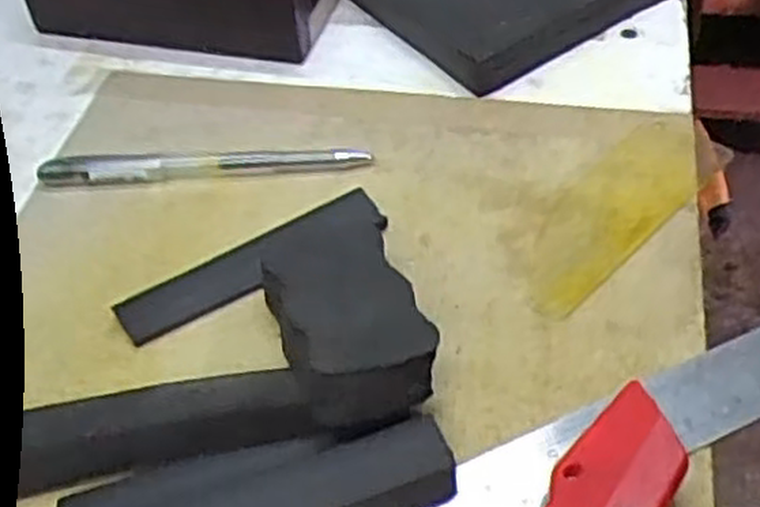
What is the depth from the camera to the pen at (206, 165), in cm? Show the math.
Edge pixels: (37, 171), (372, 163)
Actual size across the view ≈ 14.7 cm
Size in the image = √((372 - 37)² + (171 - 163)²) = 335 px
Focal length ≈ 940 px
Distance from the camera = focal length × actual size / size in the image = 940 × 14.7 / 335 = 41.2 cm
